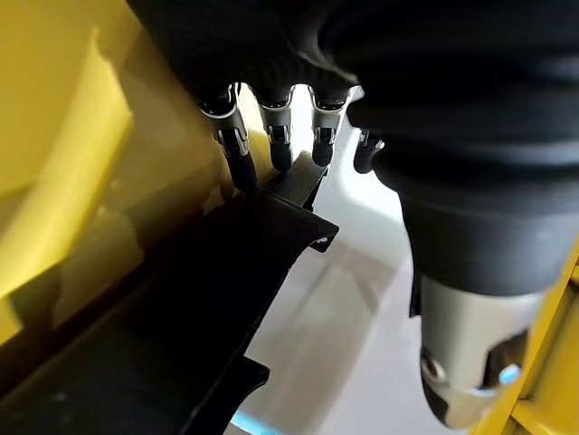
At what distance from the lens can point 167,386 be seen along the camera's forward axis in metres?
0.080

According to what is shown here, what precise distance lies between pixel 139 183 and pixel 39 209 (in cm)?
3.2

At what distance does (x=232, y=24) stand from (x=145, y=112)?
0.149 ft

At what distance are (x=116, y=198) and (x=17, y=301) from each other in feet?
0.129

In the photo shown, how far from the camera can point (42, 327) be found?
0.088 meters

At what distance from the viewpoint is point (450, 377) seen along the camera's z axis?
7.6 centimetres

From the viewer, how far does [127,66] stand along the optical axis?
8.4 centimetres

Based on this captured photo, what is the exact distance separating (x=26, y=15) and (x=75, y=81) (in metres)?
0.016

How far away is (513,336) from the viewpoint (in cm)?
6.6

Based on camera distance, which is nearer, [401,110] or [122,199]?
[401,110]

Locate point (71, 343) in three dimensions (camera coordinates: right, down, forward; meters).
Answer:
(-0.067, 0.033, 0.085)

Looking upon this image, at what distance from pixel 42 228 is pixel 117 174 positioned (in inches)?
1.04

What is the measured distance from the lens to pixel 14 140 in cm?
6.5

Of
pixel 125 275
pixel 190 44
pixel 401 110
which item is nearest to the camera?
pixel 401 110

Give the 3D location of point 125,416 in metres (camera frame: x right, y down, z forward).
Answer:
(-0.043, 0.046, 0.072)

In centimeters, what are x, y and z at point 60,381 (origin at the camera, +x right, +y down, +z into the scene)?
(-6.3, 3.9, 7.6)

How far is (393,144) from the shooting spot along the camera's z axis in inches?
2.36

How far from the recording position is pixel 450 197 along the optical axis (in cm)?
5.3

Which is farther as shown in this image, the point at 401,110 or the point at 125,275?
the point at 125,275

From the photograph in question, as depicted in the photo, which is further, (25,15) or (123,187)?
(123,187)

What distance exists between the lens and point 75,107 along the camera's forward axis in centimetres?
7.5

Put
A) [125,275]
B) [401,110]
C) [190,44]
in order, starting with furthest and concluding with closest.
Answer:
[125,275] → [190,44] → [401,110]
